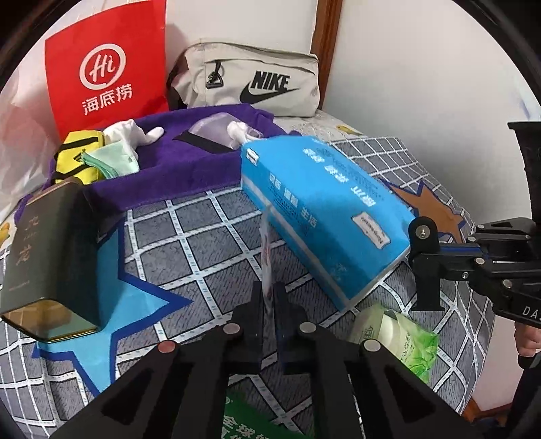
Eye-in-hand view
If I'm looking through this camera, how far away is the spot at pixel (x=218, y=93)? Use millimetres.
311 mm
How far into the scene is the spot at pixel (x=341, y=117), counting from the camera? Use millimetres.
587 mm
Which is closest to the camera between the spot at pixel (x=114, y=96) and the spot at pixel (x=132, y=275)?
the spot at pixel (x=132, y=275)
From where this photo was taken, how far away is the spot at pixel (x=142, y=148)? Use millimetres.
255 mm
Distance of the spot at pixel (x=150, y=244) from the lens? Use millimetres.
156 mm
